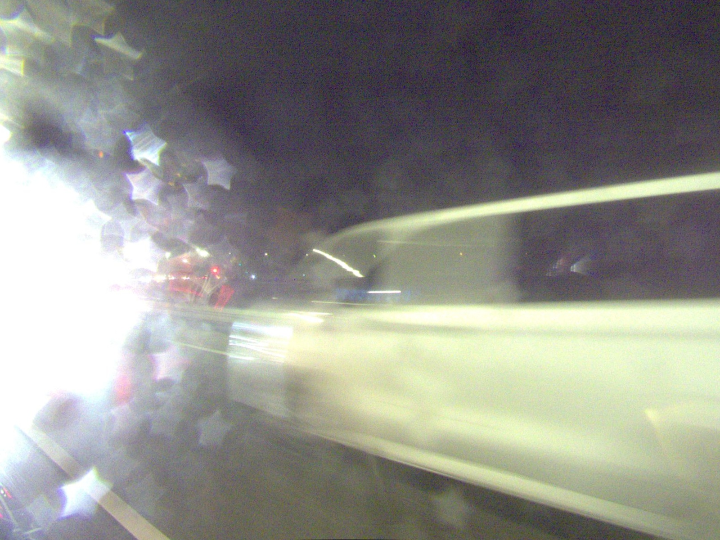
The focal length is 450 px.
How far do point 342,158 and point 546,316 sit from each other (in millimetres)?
1385

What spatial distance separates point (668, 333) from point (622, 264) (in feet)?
1.20

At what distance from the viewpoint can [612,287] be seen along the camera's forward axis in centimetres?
222

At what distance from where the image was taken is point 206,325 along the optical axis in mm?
10978

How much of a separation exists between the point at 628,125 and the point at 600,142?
0.14 metres

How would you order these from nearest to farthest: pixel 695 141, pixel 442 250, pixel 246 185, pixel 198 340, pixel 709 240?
1. pixel 709 240
2. pixel 695 141
3. pixel 246 185
4. pixel 442 250
5. pixel 198 340

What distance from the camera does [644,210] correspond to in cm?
216

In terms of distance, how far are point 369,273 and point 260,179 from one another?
3.57 ft

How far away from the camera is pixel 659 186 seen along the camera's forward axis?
222 centimetres

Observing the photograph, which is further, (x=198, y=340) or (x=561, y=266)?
(x=198, y=340)

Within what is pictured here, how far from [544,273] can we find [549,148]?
0.68 meters

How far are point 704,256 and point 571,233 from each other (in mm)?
805

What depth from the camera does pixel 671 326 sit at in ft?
6.65

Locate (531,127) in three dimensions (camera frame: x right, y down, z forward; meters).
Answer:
(0.90, -0.73, 2.38)

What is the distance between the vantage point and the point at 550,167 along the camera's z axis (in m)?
2.49

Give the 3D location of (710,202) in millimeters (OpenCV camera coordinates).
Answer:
(1570, -296, 2038)

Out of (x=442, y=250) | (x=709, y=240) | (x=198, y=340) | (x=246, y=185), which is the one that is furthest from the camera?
(x=198, y=340)

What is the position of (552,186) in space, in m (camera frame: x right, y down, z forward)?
(1.09, -0.46, 2.57)

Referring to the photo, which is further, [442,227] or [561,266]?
[442,227]

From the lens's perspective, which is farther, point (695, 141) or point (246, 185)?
point (246, 185)

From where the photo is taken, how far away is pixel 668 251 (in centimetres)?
209

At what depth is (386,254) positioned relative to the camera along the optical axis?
3.09 meters

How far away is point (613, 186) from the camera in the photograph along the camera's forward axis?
2.36 metres
